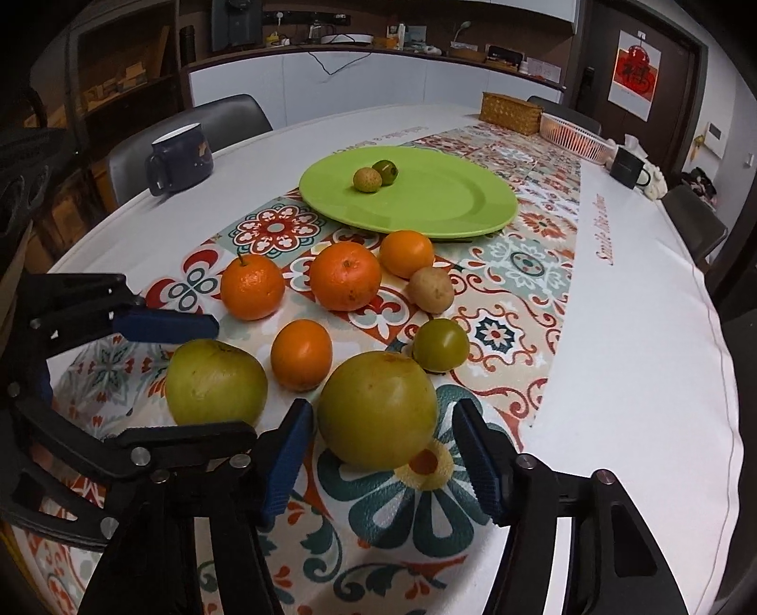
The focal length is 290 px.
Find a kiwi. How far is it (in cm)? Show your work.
Location: (429, 287)
Opposite edges: (413, 274), (450, 304)
Span in pixels = √((450 − 413)² + (304 − 274)²) = 48 px
Actual span ≈ 2.8 cm
Depth = focal length × actual span / span in pixels = 290 × 2.8 / 48 = 16.9 cm
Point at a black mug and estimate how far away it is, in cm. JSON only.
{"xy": [180, 161], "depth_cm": 27.1}
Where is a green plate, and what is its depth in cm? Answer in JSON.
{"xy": [440, 195], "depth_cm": 27.4}
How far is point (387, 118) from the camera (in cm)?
55.7
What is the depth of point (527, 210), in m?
0.287
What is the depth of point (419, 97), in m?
1.469
